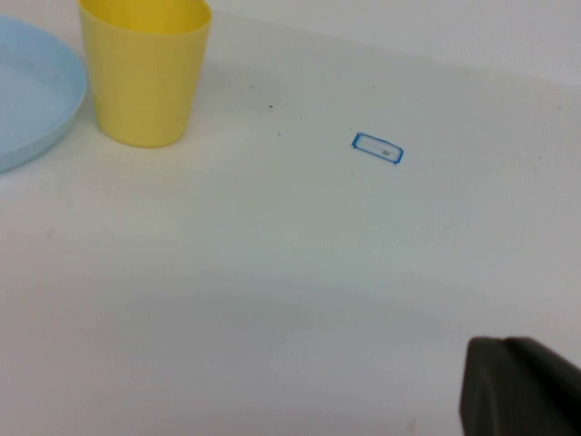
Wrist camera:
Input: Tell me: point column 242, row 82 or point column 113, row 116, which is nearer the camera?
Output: point column 113, row 116
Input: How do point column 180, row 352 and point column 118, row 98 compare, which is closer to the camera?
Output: point column 180, row 352
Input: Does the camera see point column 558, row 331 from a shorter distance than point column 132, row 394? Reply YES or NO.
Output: NO
